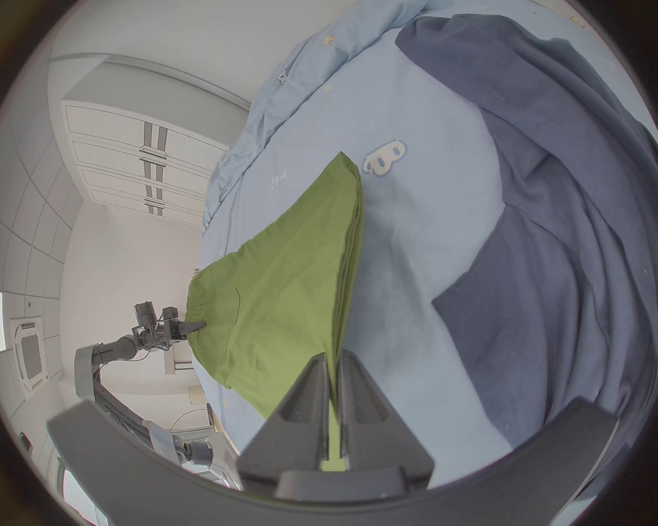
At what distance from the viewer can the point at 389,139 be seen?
157 mm

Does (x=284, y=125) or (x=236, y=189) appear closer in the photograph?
(x=284, y=125)

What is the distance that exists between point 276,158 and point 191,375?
3756 mm

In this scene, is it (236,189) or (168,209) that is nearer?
(236,189)

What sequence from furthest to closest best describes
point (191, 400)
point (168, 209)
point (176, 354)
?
point (176, 354) → point (191, 400) → point (168, 209)

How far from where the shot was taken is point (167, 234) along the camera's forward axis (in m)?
1.870

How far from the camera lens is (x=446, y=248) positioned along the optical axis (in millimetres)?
112

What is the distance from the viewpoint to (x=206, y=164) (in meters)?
1.118

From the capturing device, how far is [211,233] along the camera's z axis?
0.828 m

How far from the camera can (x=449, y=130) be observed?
0.372ft

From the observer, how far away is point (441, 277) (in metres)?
0.111

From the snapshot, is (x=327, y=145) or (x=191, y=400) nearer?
(x=327, y=145)

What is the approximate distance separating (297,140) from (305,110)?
0.101 metres

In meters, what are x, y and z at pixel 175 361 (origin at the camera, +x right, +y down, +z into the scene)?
(-2.708, 1.738, 2.289)

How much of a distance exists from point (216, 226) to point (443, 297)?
0.922m

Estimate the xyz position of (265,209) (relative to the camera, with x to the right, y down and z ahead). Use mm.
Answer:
(-127, -110, 341)

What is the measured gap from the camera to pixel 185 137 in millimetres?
836

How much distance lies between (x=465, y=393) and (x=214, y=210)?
110.7 cm

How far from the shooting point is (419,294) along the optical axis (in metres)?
0.120

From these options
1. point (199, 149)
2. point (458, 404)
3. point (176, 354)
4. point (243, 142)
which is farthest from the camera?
point (176, 354)

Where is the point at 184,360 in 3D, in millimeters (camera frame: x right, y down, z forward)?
(-2597, 1755, 2422)

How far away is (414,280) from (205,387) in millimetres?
929

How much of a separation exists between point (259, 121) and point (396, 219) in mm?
547
